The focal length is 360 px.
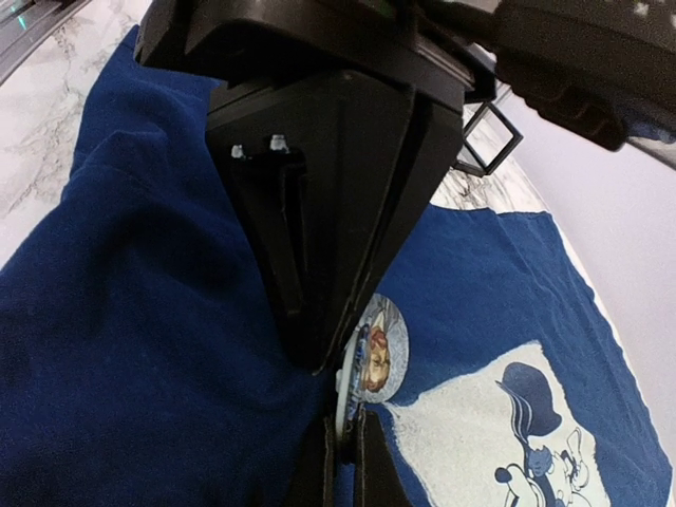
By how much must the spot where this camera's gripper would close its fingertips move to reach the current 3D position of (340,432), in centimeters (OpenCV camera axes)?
(0.2, -0.6, -0.9)

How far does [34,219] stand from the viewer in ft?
0.345

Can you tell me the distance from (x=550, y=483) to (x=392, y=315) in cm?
15.7

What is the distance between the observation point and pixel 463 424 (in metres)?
0.158

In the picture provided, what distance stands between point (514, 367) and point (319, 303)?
0.181m

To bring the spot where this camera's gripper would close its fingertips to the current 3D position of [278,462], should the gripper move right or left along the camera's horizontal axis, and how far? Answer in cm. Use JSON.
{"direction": "left", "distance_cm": 1.7}

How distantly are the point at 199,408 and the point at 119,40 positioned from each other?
0.805 ft

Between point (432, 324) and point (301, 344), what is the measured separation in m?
0.105

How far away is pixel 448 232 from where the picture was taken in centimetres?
26.6

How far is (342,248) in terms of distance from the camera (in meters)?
0.083

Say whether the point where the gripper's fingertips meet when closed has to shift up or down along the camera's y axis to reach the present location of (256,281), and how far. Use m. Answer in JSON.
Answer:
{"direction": "up", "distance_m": 0.040}

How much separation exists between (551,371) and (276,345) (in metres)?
0.227

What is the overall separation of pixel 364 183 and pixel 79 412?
9.8 centimetres

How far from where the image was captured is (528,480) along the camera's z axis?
157 mm

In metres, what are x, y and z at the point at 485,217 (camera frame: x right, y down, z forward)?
(0.151, -0.033, 0.331)

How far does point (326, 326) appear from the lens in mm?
95

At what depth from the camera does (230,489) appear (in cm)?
9.0

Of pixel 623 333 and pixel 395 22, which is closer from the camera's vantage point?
pixel 395 22

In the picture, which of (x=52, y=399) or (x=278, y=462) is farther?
(x=278, y=462)

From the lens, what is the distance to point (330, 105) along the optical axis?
0.221 feet

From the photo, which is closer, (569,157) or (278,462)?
(278,462)

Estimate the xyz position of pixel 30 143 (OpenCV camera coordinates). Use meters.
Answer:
(-0.133, -0.048, 0.119)

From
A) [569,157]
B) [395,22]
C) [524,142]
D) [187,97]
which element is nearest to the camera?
[395,22]

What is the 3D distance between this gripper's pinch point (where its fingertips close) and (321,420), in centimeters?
1.2

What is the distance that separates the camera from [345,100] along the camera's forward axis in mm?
66

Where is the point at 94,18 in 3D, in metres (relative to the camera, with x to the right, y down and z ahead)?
(-0.182, -0.181, 0.202)

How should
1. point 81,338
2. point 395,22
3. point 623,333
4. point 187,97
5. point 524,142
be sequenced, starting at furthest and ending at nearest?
point 524,142 → point 623,333 → point 187,97 → point 81,338 → point 395,22
